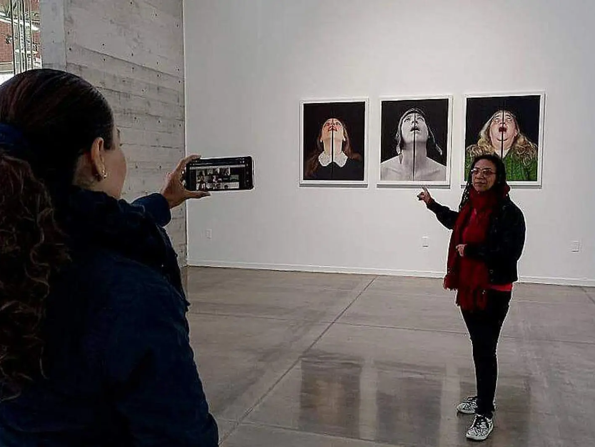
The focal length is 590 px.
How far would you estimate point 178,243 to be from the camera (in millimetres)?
8964

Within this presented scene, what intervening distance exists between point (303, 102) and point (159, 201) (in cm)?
728

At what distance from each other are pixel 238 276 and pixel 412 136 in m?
3.15

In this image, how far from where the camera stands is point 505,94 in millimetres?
7771

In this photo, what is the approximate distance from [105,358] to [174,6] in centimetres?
871

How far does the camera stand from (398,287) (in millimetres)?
7609

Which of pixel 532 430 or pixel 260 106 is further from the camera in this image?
pixel 260 106

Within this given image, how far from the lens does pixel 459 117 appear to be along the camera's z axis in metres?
7.95

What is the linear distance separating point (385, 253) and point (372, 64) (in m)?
2.67

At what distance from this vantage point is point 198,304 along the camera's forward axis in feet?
21.8

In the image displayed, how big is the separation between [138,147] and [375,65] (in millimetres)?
3470

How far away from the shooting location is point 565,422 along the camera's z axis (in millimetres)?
3513

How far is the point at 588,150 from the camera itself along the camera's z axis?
758 centimetres

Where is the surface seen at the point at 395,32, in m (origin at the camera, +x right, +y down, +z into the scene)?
(1.36, -2.64, 8.16)

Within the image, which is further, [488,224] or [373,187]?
[373,187]

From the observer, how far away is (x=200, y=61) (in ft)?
29.5

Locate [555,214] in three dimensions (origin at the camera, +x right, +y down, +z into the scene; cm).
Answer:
(338, -11, 775)

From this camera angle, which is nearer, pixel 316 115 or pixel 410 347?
pixel 410 347

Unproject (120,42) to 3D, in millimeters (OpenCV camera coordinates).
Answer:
(-2238, -2284, 7381)

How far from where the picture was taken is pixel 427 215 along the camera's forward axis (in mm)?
8193

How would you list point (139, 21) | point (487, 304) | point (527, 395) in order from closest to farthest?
point (487, 304) < point (527, 395) < point (139, 21)

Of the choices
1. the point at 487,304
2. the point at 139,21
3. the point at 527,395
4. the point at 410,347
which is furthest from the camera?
the point at 139,21

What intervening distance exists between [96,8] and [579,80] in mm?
6055
